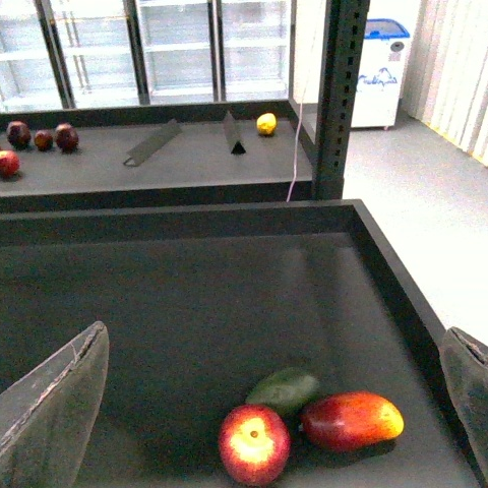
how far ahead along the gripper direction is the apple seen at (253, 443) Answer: 19.4 cm
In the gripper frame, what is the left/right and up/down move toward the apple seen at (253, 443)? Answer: 0.5 cm to the right, 32.7 cm down
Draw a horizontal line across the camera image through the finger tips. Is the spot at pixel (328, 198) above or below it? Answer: above
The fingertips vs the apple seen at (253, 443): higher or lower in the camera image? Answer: higher
